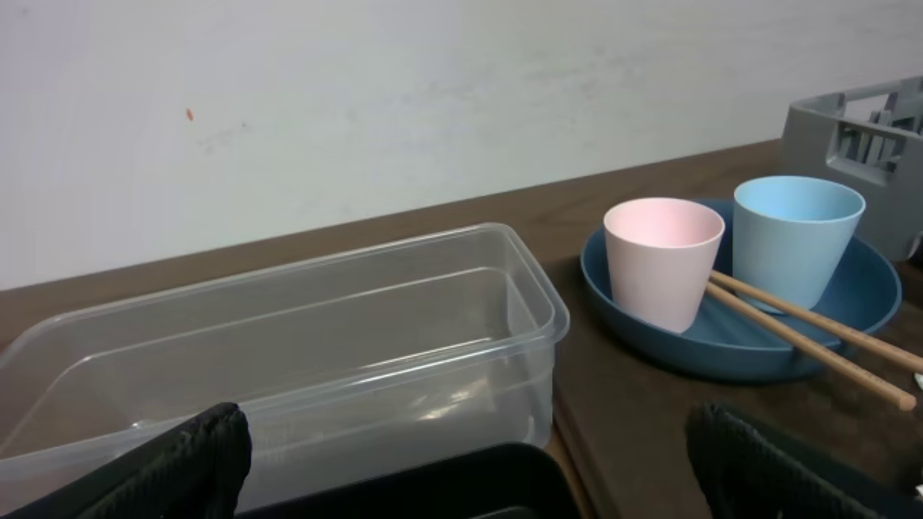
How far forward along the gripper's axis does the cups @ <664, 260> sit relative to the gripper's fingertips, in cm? approx. 19.4 cm
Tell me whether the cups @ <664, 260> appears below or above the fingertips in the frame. above
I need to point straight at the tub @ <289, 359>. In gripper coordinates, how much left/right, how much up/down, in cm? 13.2 cm left, then 14.9 cm down
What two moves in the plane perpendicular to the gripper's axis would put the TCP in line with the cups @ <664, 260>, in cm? 12.6 cm right, then 5.7 cm down
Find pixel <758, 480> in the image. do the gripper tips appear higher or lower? higher
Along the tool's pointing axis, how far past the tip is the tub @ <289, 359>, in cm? approx. 21.0 cm
